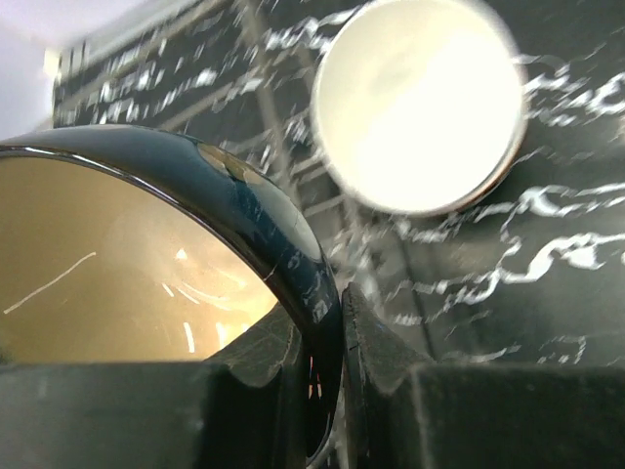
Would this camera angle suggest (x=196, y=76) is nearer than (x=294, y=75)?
No

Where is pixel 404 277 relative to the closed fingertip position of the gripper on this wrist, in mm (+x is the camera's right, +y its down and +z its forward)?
(69, 15, 184)

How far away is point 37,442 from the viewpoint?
0.03 m

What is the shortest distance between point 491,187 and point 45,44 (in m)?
0.68

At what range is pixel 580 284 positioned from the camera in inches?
10.66

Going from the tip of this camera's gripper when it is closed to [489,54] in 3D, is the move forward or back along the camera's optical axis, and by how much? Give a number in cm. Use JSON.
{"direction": "forward", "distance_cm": 6.8}

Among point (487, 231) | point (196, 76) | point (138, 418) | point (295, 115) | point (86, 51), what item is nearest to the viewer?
point (138, 418)

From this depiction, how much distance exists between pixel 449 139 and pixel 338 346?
16.9cm

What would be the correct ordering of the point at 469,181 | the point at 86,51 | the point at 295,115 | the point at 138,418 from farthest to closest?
the point at 86,51 → the point at 295,115 → the point at 469,181 → the point at 138,418

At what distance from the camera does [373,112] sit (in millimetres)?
251

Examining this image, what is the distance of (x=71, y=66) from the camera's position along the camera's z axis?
2.080 feet

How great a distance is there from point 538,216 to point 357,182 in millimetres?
137

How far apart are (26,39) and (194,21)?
304 millimetres

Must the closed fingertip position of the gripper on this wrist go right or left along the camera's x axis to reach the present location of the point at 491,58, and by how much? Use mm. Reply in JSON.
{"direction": "right", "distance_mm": 89}

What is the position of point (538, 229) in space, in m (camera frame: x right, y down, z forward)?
(0.160, -0.004, 0.289)

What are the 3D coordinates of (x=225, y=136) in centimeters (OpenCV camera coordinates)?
(-9.3, -10.5, 45.7)

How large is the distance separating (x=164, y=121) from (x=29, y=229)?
409 mm

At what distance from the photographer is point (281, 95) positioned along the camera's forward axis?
426 millimetres

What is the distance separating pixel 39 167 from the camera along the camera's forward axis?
0.12 metres

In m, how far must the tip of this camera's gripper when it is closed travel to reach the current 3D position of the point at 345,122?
0.14

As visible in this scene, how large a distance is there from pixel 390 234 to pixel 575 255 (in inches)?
5.29

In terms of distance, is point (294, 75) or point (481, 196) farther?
point (294, 75)

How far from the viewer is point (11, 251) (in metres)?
0.13

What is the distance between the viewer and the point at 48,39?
2.103ft

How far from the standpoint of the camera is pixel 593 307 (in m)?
0.27

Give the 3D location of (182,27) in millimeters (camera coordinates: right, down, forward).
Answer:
(-158, -252, 522)

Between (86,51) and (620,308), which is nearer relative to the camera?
(620,308)
